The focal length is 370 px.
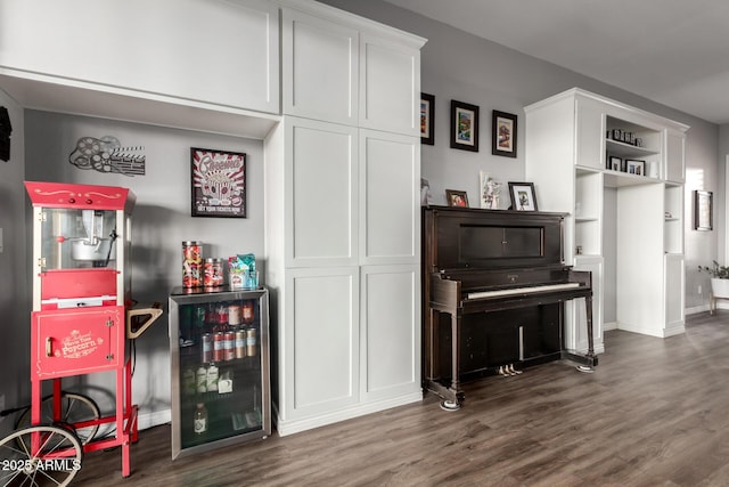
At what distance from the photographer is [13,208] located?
6.46ft

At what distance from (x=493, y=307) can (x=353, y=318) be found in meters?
1.09

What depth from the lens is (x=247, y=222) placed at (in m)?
2.67

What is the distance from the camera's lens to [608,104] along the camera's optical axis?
12.9 feet

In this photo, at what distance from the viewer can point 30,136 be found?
2107mm

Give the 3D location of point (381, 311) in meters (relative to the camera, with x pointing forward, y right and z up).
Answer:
(2.63, 0.12, -0.48)

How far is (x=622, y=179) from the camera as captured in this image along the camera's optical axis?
14.4ft

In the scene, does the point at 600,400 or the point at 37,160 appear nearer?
the point at 37,160

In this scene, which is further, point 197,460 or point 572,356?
point 572,356

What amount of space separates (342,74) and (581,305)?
128 inches

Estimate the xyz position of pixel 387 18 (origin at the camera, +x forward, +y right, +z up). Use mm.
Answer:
(3201, 201, 1928)

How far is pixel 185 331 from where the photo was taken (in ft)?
7.14

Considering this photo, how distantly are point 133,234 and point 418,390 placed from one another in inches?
87.8

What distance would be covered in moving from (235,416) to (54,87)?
204 cm

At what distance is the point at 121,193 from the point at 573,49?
4432 millimetres

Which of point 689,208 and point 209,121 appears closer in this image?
point 209,121

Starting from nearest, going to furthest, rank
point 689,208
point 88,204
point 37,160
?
point 88,204 < point 37,160 < point 689,208

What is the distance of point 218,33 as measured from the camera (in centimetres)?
210

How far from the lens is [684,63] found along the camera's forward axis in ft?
14.2

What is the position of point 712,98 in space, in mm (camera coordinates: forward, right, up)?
(5305, 4953, 2059)

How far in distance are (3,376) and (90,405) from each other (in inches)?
17.7

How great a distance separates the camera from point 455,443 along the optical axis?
2.19 m

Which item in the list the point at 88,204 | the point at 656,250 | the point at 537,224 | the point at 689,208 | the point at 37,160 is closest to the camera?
the point at 88,204
